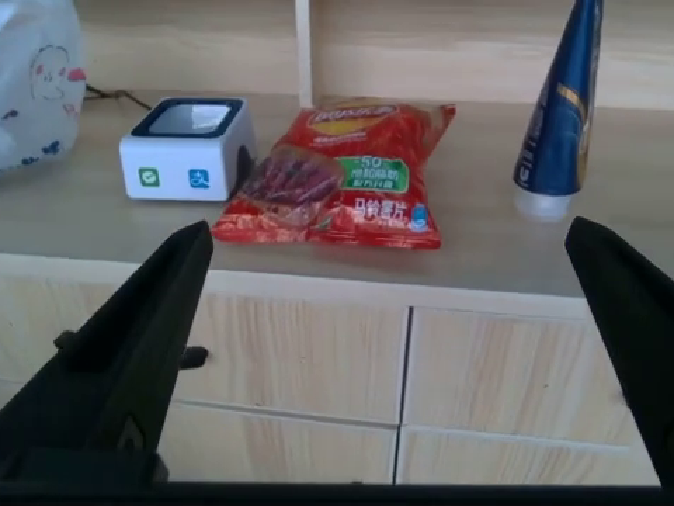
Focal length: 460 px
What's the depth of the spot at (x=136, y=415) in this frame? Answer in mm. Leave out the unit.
78
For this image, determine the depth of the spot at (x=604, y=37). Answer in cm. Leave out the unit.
52.5
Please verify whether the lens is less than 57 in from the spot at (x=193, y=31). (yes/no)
yes
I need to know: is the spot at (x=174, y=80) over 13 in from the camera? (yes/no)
yes
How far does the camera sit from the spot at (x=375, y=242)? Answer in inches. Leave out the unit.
13.2
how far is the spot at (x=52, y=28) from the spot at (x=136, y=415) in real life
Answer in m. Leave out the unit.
0.525
